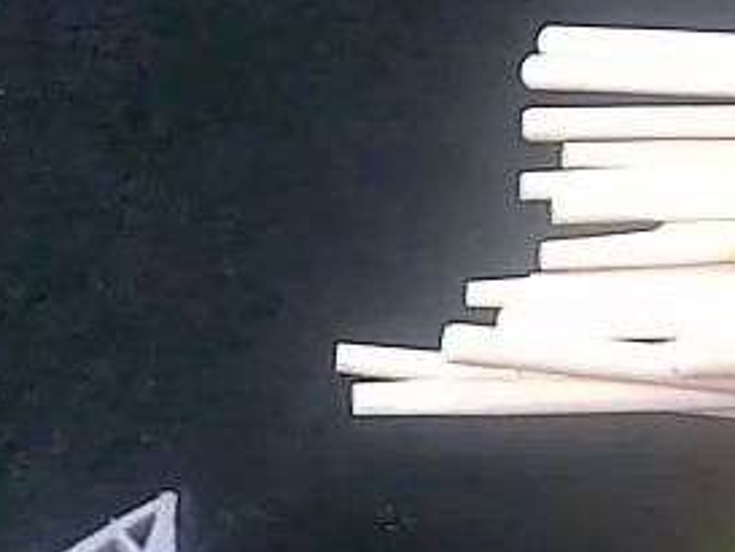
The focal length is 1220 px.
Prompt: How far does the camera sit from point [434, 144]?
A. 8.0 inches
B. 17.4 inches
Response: A

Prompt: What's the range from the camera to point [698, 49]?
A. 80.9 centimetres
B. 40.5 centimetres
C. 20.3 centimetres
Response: C

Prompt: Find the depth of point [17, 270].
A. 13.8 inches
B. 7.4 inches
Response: B

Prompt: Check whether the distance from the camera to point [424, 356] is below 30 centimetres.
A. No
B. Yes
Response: B

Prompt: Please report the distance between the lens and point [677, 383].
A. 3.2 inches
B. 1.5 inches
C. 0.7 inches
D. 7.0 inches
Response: D

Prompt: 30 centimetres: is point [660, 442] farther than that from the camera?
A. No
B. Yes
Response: A

